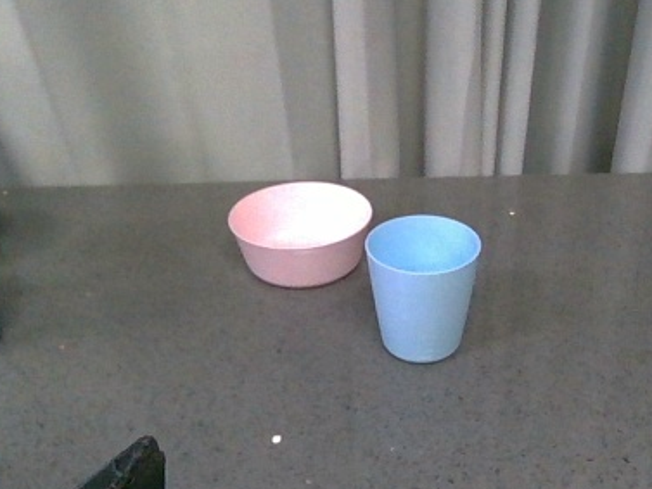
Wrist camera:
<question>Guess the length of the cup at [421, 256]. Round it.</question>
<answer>0.10 m</answer>
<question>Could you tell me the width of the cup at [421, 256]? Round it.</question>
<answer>0.06 m</answer>
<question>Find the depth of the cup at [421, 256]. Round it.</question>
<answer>0.50 m</answer>
